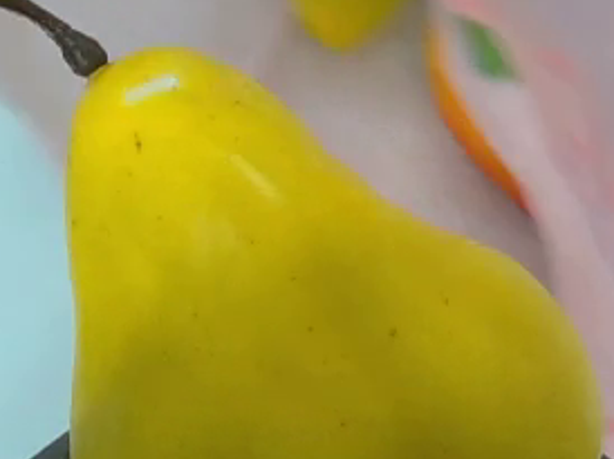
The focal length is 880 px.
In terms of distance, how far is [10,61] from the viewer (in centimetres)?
41.9

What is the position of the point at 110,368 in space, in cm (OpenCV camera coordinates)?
(-2.2, 1.6, 10.0)

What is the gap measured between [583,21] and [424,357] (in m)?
0.32

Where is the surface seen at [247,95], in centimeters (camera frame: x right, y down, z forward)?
(-0.7, -1.6, 10.8)

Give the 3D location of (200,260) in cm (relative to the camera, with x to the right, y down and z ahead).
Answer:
(-1.1, 0.3, 9.5)

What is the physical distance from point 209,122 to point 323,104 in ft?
0.96

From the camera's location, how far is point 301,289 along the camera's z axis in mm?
94

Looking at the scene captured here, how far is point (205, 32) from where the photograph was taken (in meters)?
0.42

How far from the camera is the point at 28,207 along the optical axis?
1.330ft

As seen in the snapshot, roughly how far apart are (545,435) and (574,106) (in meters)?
0.29

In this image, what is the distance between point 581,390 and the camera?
0.358 ft

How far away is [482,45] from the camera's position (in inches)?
14.72

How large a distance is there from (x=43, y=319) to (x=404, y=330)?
326 millimetres

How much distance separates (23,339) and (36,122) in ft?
0.33

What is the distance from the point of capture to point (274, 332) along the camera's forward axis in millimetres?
93

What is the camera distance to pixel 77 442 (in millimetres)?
106

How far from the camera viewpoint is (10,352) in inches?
15.35
